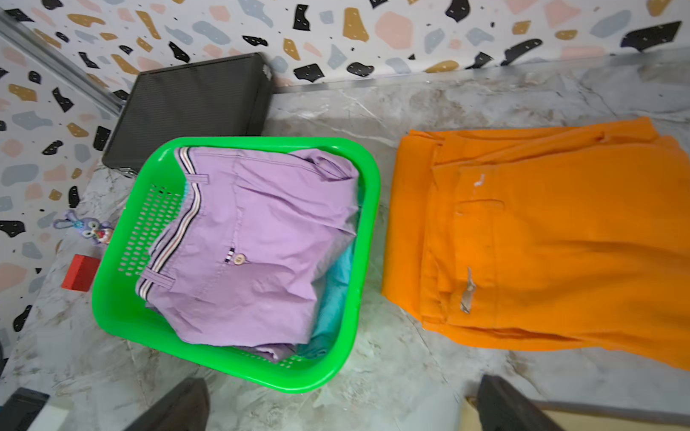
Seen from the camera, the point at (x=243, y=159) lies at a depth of 378 millimetres.
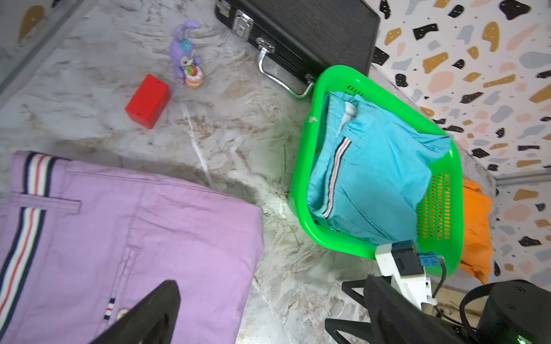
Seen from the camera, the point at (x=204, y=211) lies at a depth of 243 millimetres.
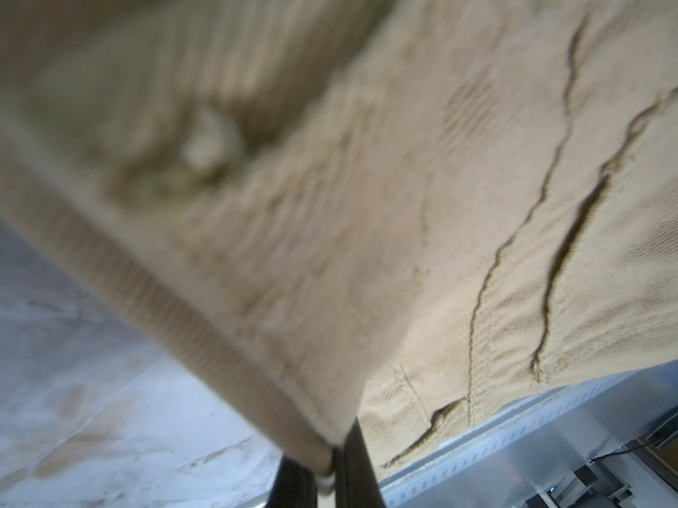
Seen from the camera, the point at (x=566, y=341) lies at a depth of 164 millimetres.
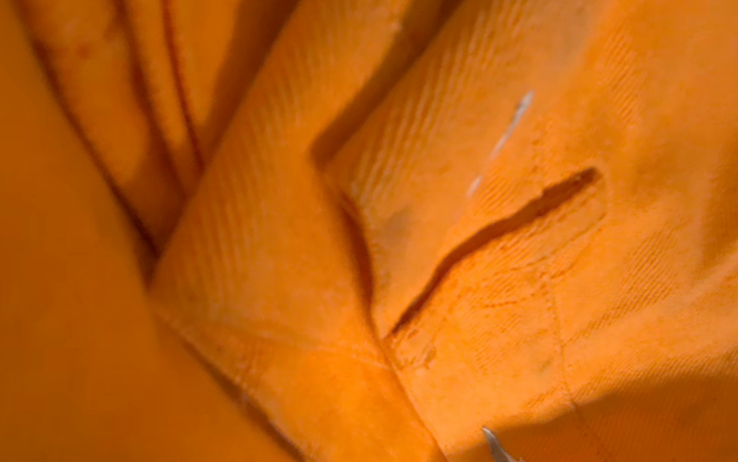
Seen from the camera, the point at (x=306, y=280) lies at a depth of 87 millimetres.
